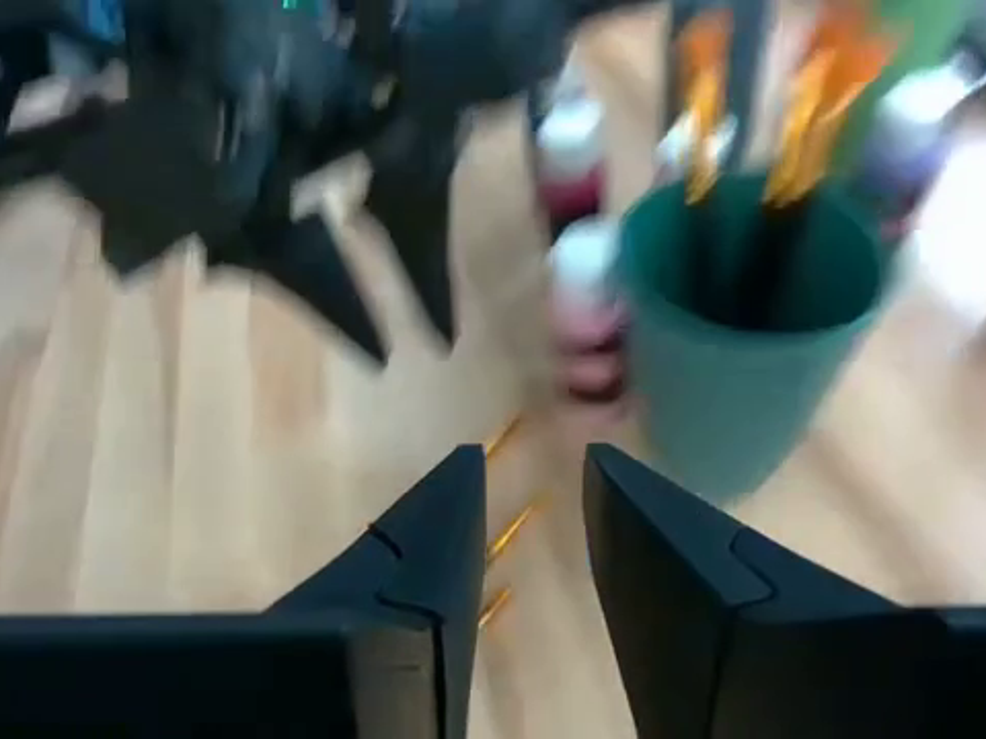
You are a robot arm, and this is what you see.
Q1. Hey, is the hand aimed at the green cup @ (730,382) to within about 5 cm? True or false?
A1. false

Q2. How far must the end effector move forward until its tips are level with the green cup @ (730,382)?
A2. 3.7 in

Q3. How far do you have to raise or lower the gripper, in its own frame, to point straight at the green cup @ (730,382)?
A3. down by 0.9 in

